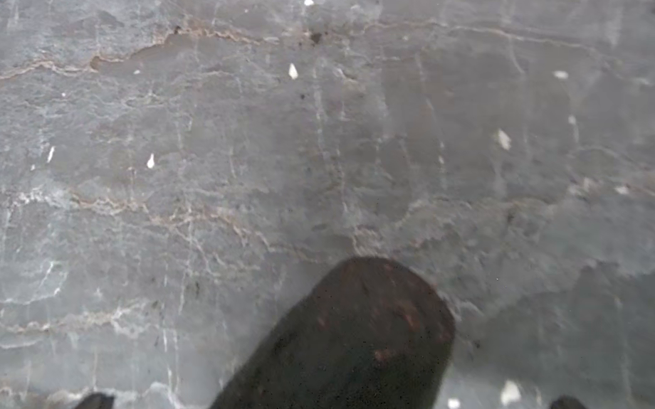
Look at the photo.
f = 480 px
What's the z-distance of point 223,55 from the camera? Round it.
16 cm
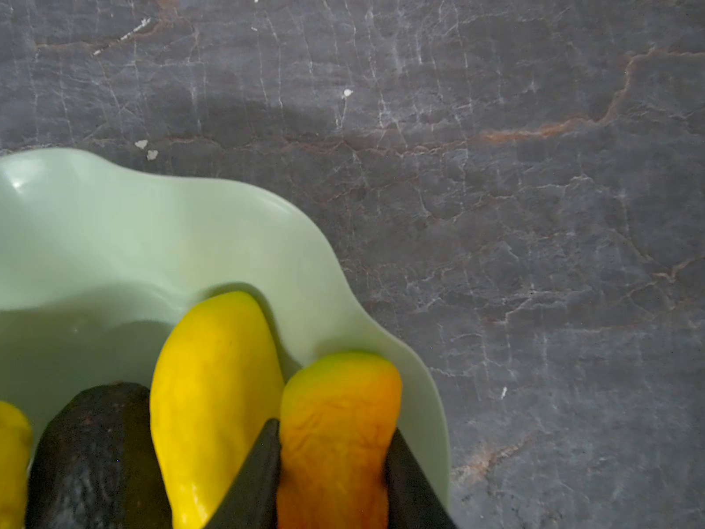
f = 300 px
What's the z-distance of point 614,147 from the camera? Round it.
18 cm
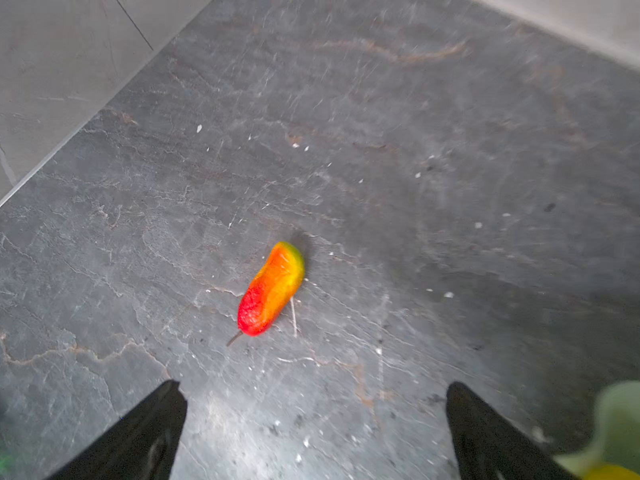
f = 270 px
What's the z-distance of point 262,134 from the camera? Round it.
32 cm
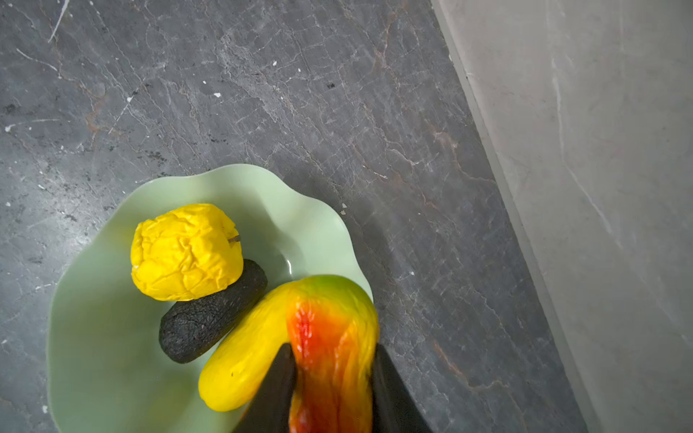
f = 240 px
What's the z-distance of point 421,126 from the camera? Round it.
30 cm
